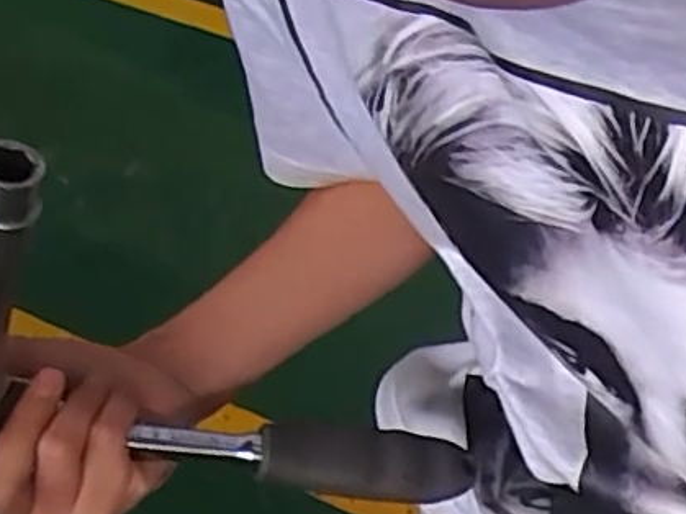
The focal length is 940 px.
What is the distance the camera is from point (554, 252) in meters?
0.291

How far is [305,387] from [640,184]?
55.8 cm

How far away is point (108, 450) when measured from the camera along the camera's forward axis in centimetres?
39.5

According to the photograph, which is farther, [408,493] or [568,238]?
[408,493]

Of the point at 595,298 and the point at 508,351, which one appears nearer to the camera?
the point at 595,298

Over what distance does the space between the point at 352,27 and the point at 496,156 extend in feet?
0.221

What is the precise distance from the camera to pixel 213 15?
9.337 ft

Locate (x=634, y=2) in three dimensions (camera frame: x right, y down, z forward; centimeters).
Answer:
(6.1, -5.4, 19.5)

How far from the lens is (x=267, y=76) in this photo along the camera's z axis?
438 millimetres

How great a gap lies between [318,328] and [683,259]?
0.310 m

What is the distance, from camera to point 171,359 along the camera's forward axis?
1.512ft

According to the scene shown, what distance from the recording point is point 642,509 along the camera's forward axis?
0.361 m

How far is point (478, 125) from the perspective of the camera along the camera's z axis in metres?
0.285

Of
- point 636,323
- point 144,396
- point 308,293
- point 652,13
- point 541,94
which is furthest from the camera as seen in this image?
point 308,293

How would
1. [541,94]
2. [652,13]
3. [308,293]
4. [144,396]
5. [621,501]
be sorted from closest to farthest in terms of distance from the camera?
[652,13] < [541,94] < [621,501] < [144,396] < [308,293]

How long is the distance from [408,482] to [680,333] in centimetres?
21.6

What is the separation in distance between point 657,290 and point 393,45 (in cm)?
11.3

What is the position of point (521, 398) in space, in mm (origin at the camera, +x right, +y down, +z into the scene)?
(74, 59, 387)

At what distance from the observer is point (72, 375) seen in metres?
0.404

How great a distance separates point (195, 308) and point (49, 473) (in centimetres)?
12.7

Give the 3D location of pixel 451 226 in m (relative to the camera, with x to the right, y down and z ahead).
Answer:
(0.040, -0.011, 0.345)

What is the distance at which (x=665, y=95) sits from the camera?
0.211 m

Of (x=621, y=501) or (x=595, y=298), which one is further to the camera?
(x=621, y=501)
